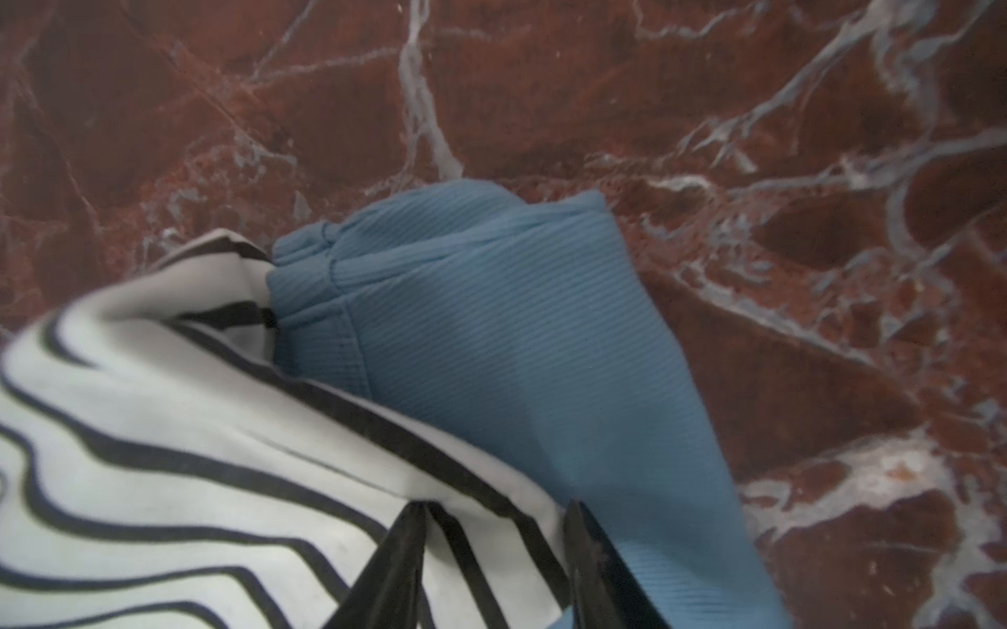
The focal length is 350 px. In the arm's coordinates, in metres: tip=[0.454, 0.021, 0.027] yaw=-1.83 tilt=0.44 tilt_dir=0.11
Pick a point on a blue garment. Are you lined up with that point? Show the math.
Blue garment: at (467, 306)
Where the gripper would land: (493, 518)
Error right in the image ≈ -0.005 m
Error up in the image ≈ 0.054 m
Image right, in the arm's axes = (cos(yaw), sin(yaw)) = (cos(-1.83), sin(-1.83)) = (-0.256, -0.967)
Image up, in the arm's axes = (-sin(yaw), cos(yaw)) = (0.967, -0.256)
Move = error right * image right + error up * image up = -0.005 * (-0.256, -0.967) + 0.054 * (0.967, -0.256) = (0.053, -0.009) m
Target = tip + move = (0.454, 0.021) + (0.053, -0.009) = (0.507, 0.012) m
Length of the move = sqrt(0.053^2 + (-0.009)^2) = 0.054 m
Lined up (within 0.02 m)? 0.054 >= 0.02, so no
